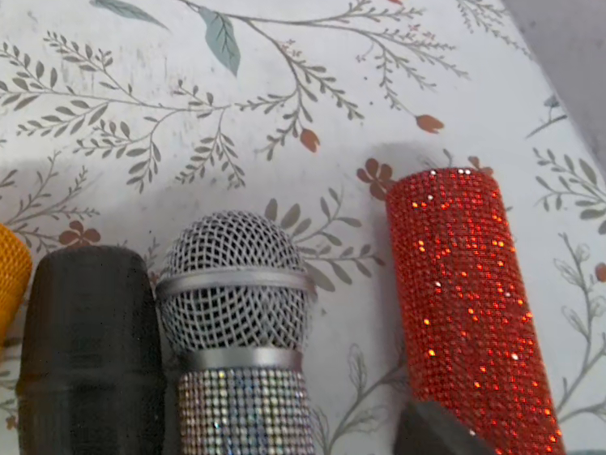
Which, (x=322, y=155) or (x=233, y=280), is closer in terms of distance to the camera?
(x=233, y=280)

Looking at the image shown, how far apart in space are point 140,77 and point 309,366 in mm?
130

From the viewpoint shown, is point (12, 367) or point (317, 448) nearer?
point (12, 367)

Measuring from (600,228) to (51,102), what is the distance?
23.7cm

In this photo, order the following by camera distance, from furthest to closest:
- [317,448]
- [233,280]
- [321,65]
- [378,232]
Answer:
1. [321,65]
2. [378,232]
3. [317,448]
4. [233,280]

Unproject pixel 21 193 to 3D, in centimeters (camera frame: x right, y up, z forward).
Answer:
(-11.1, 1.1, 19.7)

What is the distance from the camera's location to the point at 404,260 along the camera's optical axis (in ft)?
0.717

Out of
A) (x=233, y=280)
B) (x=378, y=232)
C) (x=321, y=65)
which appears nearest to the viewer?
(x=233, y=280)

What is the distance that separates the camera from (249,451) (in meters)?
0.167

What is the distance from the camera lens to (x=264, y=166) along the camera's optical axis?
0.237 m

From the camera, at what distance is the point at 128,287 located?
0.553ft

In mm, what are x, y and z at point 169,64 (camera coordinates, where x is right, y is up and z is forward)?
(-60, 69, 239)

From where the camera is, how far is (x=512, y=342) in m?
0.203

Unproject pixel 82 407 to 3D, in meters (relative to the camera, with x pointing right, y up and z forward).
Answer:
(-0.062, -0.047, 0.151)

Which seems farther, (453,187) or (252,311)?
(453,187)

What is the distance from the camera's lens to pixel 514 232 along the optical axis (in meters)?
0.264

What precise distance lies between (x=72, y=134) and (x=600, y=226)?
0.224m

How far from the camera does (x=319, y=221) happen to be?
0.780ft

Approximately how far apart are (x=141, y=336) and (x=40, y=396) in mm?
33

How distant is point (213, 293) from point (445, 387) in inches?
3.07

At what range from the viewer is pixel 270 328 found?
173 mm

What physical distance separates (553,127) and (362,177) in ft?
0.319

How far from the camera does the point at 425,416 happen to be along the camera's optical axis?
0.106 metres
